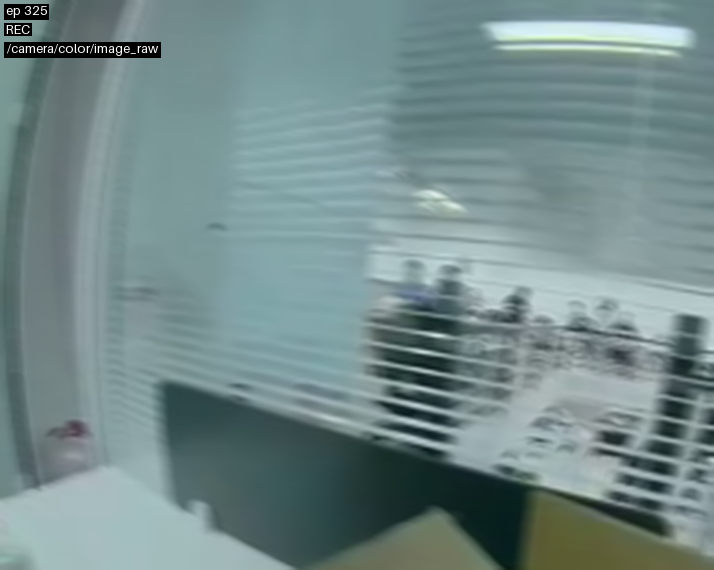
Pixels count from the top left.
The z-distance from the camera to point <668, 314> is 35.2 cm.
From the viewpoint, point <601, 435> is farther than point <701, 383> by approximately 6.2 cm.
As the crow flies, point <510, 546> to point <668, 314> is 31.3 cm.
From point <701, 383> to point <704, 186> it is 21.1 cm.
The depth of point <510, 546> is 37.2 cm.
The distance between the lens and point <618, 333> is 38.3 cm.
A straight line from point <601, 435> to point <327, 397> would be 39.7 cm long.
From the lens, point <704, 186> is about 33.8 cm away.
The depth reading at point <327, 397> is 62.7 cm.
